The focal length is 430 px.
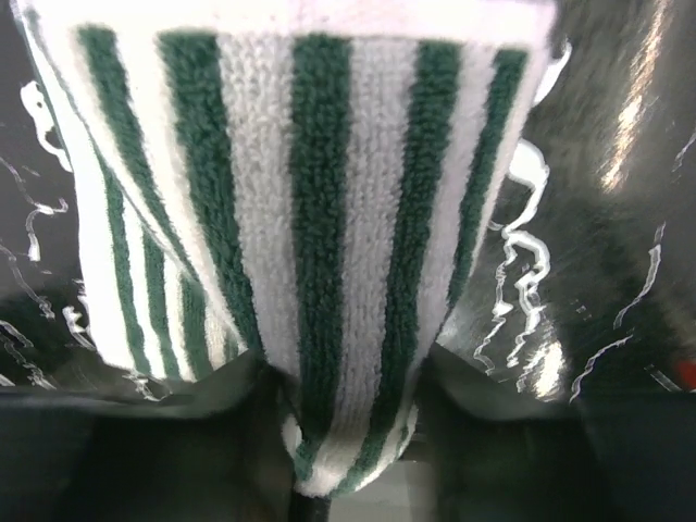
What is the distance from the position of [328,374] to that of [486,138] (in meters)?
0.060

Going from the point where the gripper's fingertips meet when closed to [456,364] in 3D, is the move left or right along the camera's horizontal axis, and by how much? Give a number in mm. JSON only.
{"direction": "right", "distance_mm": 25}

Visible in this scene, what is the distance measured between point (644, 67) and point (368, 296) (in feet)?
0.365

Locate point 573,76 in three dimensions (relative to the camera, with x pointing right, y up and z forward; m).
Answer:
(0.067, 0.057, 0.128)

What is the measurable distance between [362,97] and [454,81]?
0.59 inches

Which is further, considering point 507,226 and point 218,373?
point 507,226

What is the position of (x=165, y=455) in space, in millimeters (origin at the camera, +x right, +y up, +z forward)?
(-21, -22, 49)

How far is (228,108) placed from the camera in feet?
0.218

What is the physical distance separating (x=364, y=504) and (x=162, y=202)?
32.4 centimetres

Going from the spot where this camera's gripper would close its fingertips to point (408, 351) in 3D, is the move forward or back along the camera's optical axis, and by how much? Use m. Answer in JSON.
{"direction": "back", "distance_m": 0.051}

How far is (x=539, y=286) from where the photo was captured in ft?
0.588

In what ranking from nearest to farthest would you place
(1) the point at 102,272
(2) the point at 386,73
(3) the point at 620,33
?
(2) the point at 386,73 → (3) the point at 620,33 → (1) the point at 102,272

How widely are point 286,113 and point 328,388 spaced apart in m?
0.063

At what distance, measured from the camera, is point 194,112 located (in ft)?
0.222

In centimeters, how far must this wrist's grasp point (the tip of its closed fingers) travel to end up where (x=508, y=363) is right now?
10.6

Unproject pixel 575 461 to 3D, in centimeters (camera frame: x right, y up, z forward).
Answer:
(2.0, -1.8, 3.8)

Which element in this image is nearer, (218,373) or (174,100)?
(174,100)

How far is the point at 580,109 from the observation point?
0.133 m

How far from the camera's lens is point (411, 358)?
99 millimetres

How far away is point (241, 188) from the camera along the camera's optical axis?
7.4 centimetres

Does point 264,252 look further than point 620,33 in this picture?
No

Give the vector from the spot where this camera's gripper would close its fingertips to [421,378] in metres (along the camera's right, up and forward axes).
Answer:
(0.018, -0.007, -0.052)

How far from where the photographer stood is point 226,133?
0.069m

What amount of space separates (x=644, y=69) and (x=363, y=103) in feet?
0.349

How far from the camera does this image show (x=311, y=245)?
3.10 inches

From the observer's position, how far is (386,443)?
0.390 ft

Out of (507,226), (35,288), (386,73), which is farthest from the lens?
(35,288)
